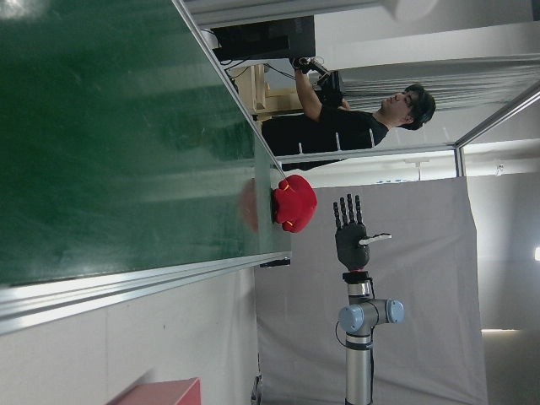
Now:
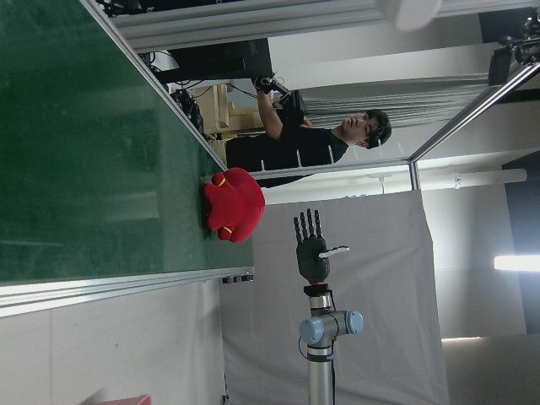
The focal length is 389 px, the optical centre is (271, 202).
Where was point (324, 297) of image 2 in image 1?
[363, 284]
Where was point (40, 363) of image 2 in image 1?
[97, 343]
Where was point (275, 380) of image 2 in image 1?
[308, 363]
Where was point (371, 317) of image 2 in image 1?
[409, 306]
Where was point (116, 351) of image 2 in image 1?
[163, 332]
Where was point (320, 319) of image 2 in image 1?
[360, 307]
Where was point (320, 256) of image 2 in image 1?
[360, 242]
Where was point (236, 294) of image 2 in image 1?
[271, 277]
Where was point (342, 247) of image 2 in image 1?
[384, 235]
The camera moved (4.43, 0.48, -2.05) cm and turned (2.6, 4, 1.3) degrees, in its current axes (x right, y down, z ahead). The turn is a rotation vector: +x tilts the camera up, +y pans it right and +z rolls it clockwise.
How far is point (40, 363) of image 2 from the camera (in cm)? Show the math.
Same point in image 1: (97, 343)
Lens distortion: small
Corrected for the turn = (97, 343) rotated by (-2.6, -4, -1.3) degrees = (63, 373)
Shift in x = 63 - 40 = 23 px
Pixels from centre = 63 - 271 = -208 px
Depth = (focal length * move right - pixels from centre * move ahead) / shift = (389 * 4.43 - (-208) * (-2.05)) / 23 = (1723.27 - 426.4) / 23 = 1296.87 / 23 = 56.4 cm
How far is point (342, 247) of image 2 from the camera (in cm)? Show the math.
Same point in image 1: (384, 235)
Lens distortion: small
Corrected for the turn = (384, 235) rotated by (-2.6, -4, -1.3) degrees = (356, 250)
Shift in x = 356 - 342 = 14 px
Pixels from centre = 356 - 271 = 85 px
Depth = (focal length * move right - pixels from centre * move ahead) / shift = (389 * 4.43 - 85 * (-2.05)) / 14 = (1723.27 - (-174.25)) / 14 = 1897.52 / 14 = 135.5 cm
